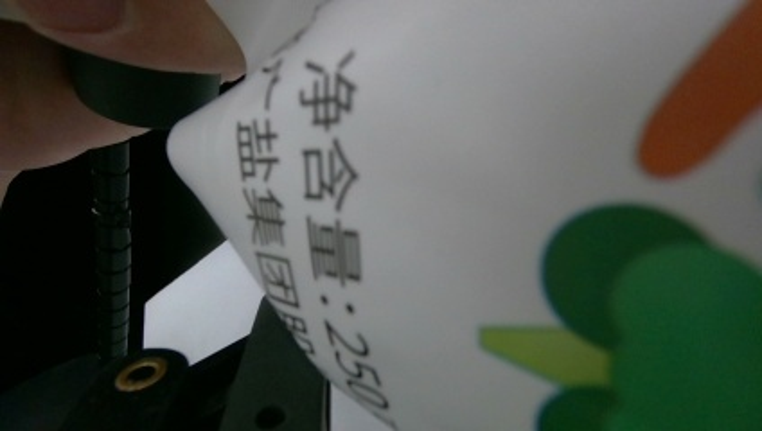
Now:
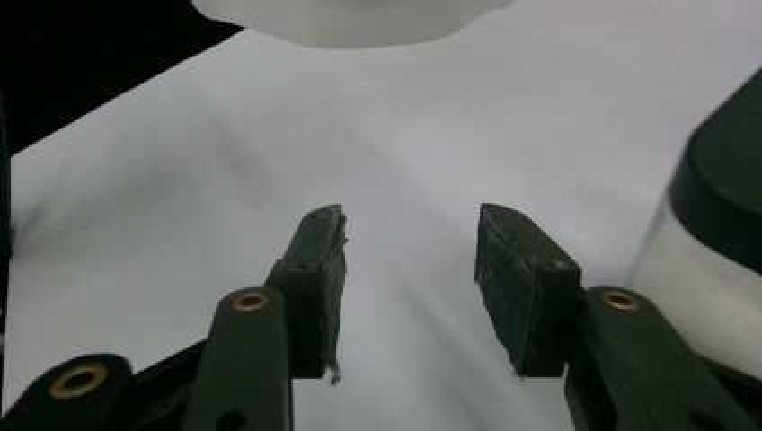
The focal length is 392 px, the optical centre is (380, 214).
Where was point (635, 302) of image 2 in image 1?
on the gripper
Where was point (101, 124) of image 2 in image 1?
[213, 271]
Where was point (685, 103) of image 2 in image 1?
out of view
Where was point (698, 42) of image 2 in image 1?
out of view
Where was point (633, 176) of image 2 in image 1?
out of view
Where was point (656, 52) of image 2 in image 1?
out of view
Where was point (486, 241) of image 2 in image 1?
on the gripper
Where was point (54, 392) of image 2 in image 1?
on the gripper
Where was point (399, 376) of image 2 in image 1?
out of view
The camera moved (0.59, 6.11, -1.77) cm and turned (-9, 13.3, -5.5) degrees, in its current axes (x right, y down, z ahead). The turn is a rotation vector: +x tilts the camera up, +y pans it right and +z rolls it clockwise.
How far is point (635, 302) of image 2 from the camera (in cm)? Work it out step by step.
In image 1: it moves with the camera, so can't triangulate
Estimated depth: about 6.8 cm
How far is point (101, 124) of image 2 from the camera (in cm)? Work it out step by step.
In image 1: (213, 271)
Lens distortion: small
Without the rotation = (213, 271) rotated by (9, -13.3, 5.5) degrees = (91, 189)
Parallax in y = 189 - 124 = 65 px
Pixels from centre = 189 - 214 = -25 px
Depth = (focal length * move down - pixels from centre * move ahead) / parallax = (392 * 6.11 - (-25) * (-1.77)) / 65 = (2395.12 - 44.25) / 65 = 2350.87 / 65 = 36.2 cm
